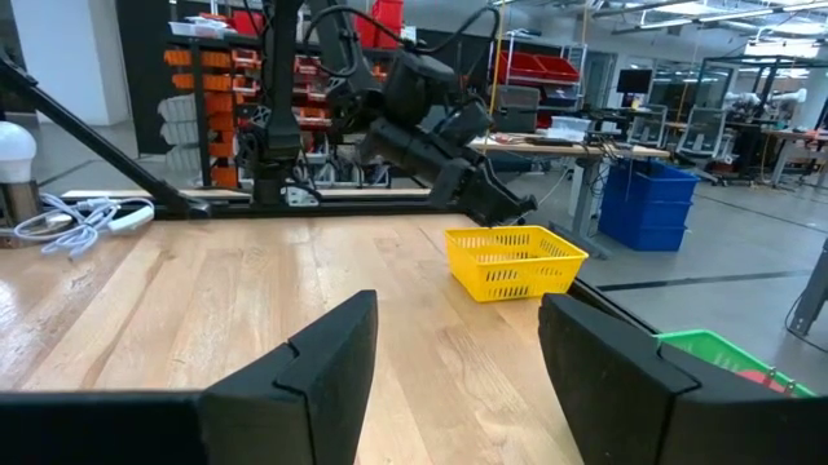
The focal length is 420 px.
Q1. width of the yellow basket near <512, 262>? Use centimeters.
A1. Roughly 16.0 cm.

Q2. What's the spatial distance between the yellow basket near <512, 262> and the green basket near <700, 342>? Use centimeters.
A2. It comes to 18.8 cm.

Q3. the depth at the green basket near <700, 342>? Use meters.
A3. Looks like 0.344 m.

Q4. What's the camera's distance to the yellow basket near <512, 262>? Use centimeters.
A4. That's 46.9 cm.

